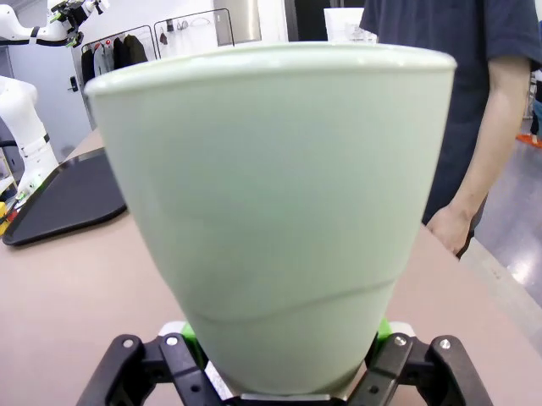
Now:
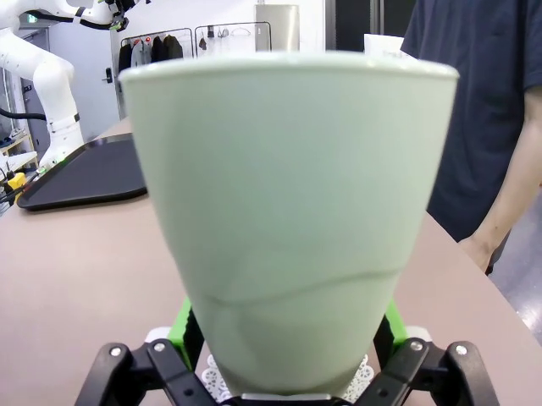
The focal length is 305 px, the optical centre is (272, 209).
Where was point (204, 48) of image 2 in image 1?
[165, 43]
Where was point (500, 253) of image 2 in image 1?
[479, 217]
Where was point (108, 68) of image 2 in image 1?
[72, 77]
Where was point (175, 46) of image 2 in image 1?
[136, 45]
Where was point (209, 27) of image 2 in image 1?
[168, 21]
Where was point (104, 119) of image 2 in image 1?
[75, 129]
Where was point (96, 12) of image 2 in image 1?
[51, 30]
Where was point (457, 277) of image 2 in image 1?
[430, 260]
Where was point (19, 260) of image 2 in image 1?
[18, 300]
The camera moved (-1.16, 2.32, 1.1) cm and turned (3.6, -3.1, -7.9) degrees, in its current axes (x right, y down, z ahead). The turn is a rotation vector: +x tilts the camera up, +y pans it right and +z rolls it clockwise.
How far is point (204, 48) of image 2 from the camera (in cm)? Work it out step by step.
Match in image 1: (165, 43)
Lens distortion: too large to triangulate
Depth by eye: about 355.2 cm
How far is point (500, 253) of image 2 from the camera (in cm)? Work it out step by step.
Match in image 1: (479, 217)
Lens distortion: too large to triangulate
Depth by eye: about 49.9 cm
